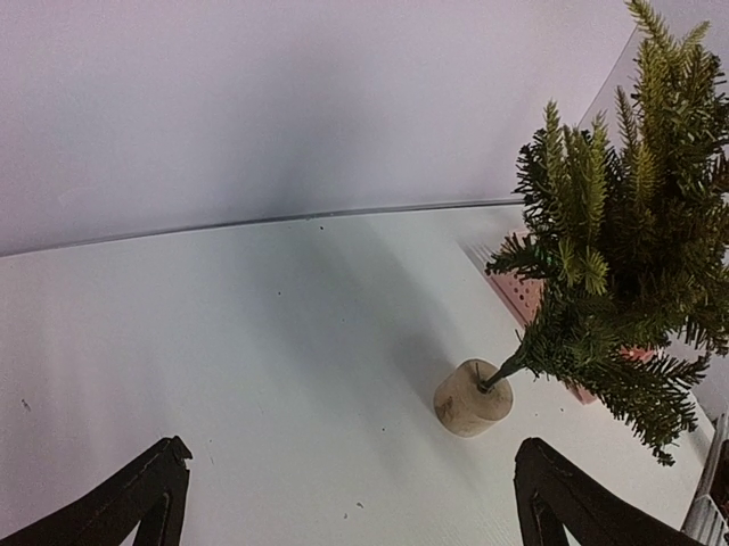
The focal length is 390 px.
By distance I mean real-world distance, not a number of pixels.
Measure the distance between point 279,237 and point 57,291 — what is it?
29.0cm

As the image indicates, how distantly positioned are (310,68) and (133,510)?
0.442 m

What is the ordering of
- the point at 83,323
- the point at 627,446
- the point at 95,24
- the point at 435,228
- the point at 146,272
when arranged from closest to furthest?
the point at 95,24 < the point at 83,323 < the point at 146,272 < the point at 627,446 < the point at 435,228

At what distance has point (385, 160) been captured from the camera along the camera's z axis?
58.4 cm

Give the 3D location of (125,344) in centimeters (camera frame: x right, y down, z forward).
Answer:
(-22.5, 7.6, 33.3)

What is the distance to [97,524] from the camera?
0.168 feet

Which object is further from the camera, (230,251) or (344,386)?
(230,251)

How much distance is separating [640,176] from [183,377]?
38.7 cm

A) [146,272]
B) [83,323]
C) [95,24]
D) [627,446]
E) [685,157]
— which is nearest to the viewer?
[685,157]

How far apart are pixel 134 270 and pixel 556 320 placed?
1.384 feet

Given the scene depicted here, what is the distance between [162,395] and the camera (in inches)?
12.33

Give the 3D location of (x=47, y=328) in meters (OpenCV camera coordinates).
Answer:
(-0.311, 0.062, 0.306)

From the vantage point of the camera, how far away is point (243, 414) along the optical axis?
0.330 m

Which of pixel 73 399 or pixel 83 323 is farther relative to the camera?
pixel 83 323

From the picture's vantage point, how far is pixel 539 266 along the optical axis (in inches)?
9.23

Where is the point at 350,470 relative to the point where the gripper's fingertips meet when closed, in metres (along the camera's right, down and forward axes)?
(-0.003, 0.134, 0.231)

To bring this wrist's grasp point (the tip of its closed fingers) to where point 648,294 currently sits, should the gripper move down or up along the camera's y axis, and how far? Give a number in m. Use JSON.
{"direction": "up", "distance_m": 0.038}

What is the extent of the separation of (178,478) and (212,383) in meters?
0.273

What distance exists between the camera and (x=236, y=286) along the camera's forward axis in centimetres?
43.1

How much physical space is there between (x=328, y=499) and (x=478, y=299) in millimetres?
364

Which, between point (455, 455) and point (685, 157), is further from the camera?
point (455, 455)

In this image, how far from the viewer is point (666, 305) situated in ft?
0.541

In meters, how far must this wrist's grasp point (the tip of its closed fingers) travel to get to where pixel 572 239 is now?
0.174

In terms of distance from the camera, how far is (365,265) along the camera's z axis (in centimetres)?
52.3

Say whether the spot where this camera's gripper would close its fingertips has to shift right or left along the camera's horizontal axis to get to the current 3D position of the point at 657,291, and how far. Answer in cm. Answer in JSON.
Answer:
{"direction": "right", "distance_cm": 16.7}

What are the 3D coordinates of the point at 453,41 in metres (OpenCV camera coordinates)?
(0.139, -0.313, 0.465)

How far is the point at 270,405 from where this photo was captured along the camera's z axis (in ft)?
1.131
